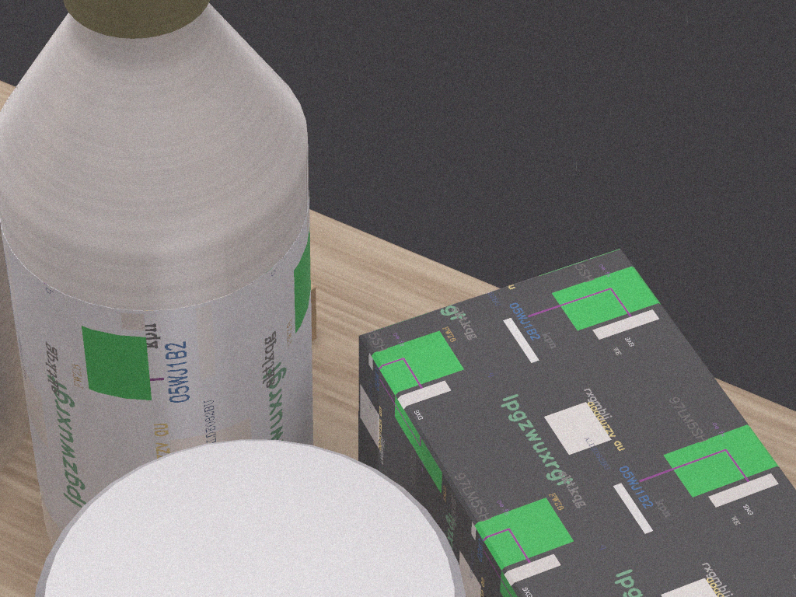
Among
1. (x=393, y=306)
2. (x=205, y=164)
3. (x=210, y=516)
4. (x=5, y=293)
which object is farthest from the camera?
(x=393, y=306)

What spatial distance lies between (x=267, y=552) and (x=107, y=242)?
0.096 m

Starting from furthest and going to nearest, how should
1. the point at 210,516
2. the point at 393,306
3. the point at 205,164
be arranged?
the point at 393,306
the point at 205,164
the point at 210,516

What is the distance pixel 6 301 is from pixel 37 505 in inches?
2.16

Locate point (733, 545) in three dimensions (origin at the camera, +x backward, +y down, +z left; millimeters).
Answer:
(-525, 53, -72)

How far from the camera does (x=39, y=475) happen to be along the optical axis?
0.583 metres

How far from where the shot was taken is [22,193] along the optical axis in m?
0.503

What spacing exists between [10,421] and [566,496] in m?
0.153

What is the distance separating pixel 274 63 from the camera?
1.663 meters

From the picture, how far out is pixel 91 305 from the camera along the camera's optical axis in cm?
51.1

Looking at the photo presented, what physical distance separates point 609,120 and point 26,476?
105.5cm

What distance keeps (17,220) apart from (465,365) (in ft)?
0.367

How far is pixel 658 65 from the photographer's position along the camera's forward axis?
1668 mm

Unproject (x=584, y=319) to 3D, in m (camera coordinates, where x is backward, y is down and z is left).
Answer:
(-0.570, 0.005, -0.043)

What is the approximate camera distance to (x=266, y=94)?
1.667 ft

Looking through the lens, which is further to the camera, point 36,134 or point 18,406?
point 18,406

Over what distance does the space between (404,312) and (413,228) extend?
90.6 centimetres

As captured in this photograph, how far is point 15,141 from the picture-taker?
50.5 centimetres

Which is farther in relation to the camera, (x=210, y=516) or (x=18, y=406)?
(x=18, y=406)

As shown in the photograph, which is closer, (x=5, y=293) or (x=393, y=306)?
(x=5, y=293)

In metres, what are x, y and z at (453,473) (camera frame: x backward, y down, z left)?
(-0.538, 0.038, -0.012)

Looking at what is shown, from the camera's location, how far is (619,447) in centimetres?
54.4

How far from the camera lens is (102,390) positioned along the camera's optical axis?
530mm
